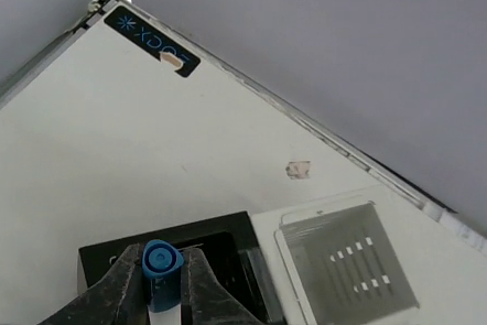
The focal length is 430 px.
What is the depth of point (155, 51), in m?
0.467
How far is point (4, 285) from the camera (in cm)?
34.9
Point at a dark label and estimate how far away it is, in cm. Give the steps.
Location: (128, 23)
Opposite edges: (111, 12), (193, 69)
Apparent span = √((193 − 111)² + (69 − 12)²) = 100 px
Real span ≈ 11.0 cm
Depth = focal length × real span / apparent span = 430 × 11.0 / 100 = 47.3 cm
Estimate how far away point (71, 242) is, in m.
0.373
